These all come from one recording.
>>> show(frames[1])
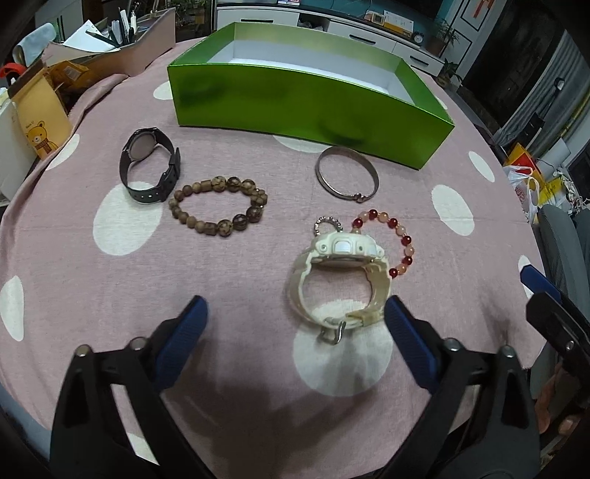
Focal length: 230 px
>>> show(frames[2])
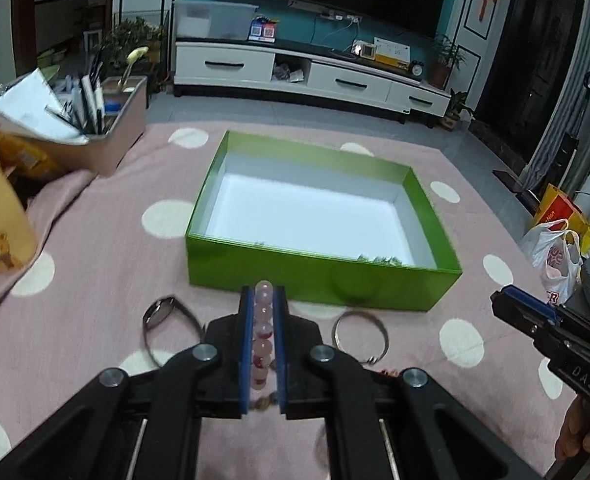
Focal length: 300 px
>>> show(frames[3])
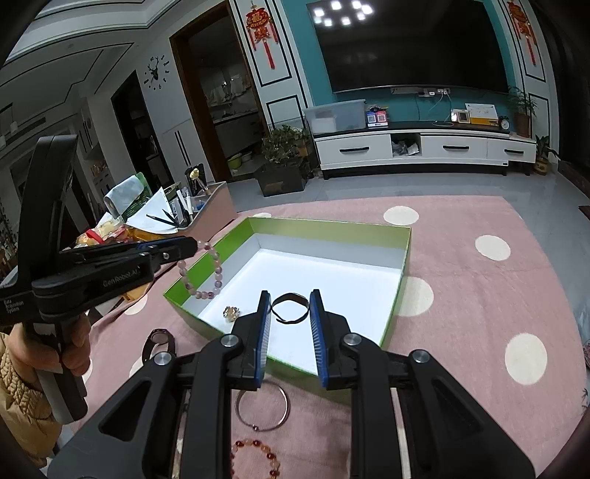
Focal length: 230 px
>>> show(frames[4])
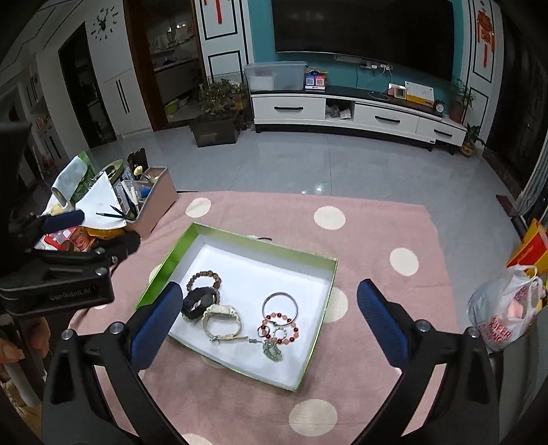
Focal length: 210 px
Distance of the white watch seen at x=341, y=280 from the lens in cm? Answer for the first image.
15.6 cm
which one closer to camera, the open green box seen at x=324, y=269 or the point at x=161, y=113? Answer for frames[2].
the open green box seen at x=324, y=269
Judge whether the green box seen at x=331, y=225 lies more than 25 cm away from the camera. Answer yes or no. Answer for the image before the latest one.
yes
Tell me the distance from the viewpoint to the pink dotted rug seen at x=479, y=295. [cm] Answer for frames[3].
21.4 cm
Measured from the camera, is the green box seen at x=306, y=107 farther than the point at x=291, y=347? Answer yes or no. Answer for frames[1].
yes
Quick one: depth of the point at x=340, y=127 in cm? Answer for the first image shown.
19.4 cm
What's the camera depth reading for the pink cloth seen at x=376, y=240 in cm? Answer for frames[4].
41.5 cm
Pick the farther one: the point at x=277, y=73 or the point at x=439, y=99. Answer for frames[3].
the point at x=277, y=73
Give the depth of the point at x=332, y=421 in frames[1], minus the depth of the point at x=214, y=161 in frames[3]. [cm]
-250.0 cm
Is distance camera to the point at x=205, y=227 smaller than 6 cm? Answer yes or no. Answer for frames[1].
no
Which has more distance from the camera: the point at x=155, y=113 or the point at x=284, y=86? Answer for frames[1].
the point at x=155, y=113
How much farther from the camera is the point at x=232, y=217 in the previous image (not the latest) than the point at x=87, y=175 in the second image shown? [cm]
25.0 cm
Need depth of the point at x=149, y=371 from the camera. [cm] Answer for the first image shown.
5.4 cm
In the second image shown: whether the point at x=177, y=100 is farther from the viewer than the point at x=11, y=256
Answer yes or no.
yes
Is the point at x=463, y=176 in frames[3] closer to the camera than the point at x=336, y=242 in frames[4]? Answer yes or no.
no
